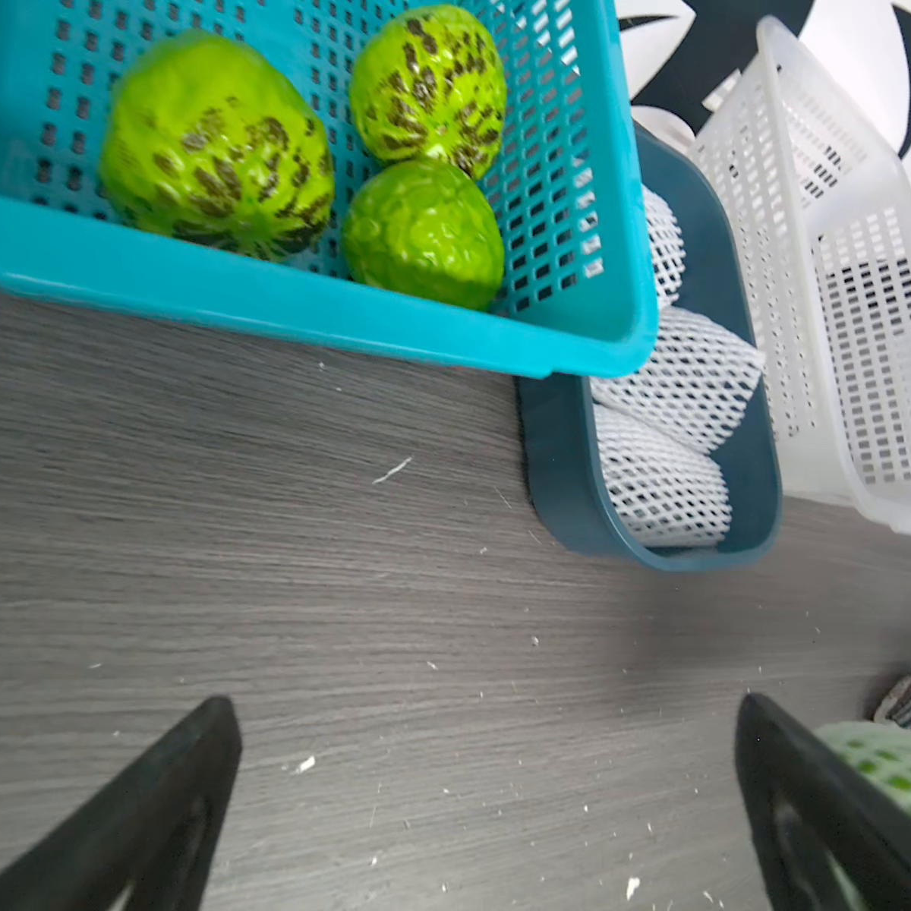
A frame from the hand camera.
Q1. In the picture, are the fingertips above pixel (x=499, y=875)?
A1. Yes.

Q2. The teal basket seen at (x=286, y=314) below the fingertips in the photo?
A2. No.

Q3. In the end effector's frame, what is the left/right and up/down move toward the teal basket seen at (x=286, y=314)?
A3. Left 4.6 cm, then up 5.8 cm.

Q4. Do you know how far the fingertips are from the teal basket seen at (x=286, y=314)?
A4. Approximately 9.5 cm.

